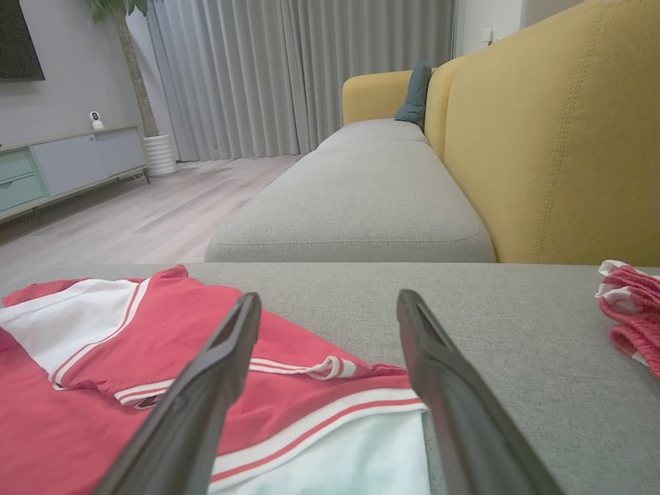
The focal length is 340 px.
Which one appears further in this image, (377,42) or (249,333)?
(377,42)

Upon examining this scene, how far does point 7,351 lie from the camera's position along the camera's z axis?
30.2cm

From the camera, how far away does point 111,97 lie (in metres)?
3.090

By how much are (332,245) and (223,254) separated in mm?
216

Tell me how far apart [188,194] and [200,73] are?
1916mm

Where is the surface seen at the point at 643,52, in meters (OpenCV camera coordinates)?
(0.361, -0.225, 0.393)

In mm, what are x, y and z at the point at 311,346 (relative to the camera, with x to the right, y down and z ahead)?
(-14, 74, 247)

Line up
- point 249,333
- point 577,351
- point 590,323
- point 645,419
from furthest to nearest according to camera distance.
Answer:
point 590,323 > point 577,351 > point 645,419 > point 249,333

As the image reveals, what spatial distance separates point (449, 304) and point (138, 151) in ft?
10.838

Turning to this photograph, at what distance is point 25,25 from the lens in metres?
2.240

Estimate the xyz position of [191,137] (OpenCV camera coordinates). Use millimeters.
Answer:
(-1617, -1274, 4019)

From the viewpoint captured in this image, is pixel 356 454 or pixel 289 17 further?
pixel 289 17

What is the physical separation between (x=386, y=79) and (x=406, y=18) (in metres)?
1.128

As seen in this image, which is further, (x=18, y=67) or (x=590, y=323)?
(x=18, y=67)

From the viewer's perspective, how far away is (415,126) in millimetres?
2119

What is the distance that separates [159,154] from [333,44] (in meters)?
1.995

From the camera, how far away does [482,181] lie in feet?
2.475

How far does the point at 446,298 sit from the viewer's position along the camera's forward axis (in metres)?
0.331

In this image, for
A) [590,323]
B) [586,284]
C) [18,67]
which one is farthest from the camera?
[18,67]

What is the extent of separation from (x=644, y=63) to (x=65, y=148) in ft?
9.420

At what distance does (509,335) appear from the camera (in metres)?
0.270

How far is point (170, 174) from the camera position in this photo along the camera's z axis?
3376 mm

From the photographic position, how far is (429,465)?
17.7cm
